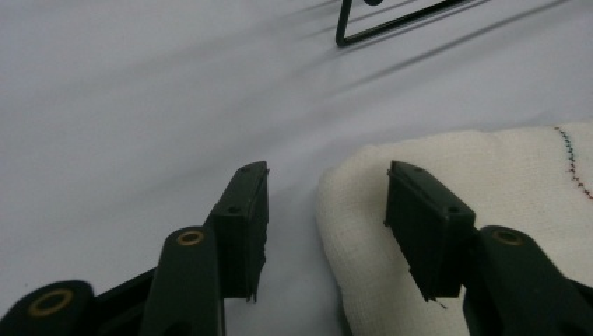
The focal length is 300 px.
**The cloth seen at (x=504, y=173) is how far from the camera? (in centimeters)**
12.3

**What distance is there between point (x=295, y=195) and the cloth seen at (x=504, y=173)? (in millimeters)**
86

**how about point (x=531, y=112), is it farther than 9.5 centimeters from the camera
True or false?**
true

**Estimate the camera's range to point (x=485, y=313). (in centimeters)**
6.0

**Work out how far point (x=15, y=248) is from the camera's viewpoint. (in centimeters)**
11.2

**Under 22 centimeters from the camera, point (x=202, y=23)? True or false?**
true

